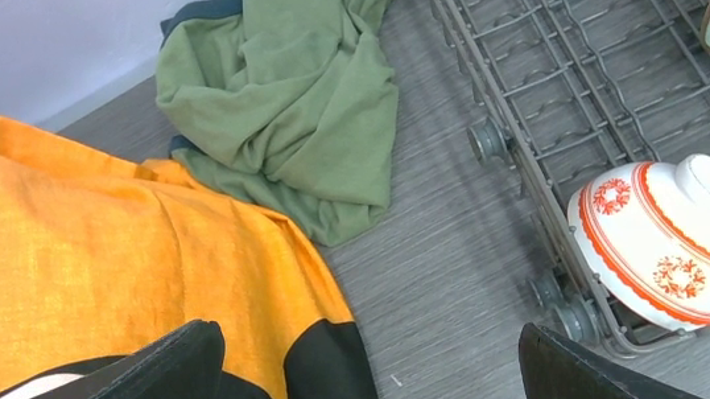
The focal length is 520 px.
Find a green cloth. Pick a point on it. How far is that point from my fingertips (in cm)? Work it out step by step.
Where the fingertips would meet: pixel (369, 334), depth ≈ 14.9 cm
Green cloth: pixel (281, 93), depth ≈ 37.0 cm
Forward = object depth − fingertip depth = 37.0 − 14.9 = 22.1 cm
Right of the fingertips ≈ -6.8 cm
Down from the fingertips ≈ -14.5 cm
Distance = √(forward² + right² + down²) = √(22.1² + (-6.8)² + (-14.5)²) = 27.3 cm
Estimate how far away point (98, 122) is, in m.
0.506
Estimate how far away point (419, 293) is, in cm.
38.8
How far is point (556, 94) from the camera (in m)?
0.399
